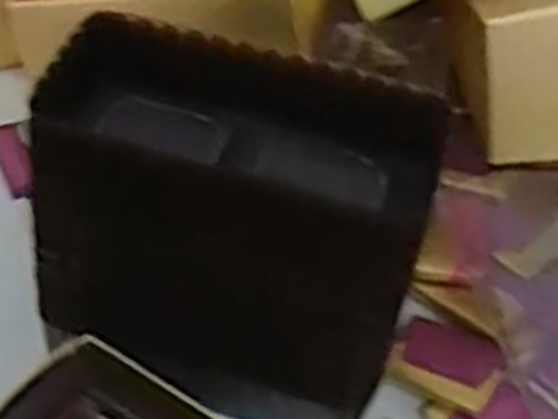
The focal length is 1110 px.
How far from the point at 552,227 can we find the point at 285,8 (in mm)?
135

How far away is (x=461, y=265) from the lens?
421 mm

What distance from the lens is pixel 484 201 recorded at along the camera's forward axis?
0.434 m

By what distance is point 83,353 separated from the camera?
34.9 cm

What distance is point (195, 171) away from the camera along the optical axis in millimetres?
307

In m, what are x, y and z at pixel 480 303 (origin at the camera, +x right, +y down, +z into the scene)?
(0.073, 0.034, 0.408)

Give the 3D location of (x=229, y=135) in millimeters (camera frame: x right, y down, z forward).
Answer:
(-15, -22, 329)

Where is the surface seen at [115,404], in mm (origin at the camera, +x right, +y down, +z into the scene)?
(-50, 60, 336)

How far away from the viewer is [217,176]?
308mm

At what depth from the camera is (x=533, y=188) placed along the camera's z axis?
0.435m

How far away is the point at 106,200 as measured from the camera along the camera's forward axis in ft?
1.050

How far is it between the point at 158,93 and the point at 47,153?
0.135 feet

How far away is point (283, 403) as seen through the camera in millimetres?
363

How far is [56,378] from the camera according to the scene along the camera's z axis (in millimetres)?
341

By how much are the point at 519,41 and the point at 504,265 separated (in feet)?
0.301

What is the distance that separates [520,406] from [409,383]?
3.8cm
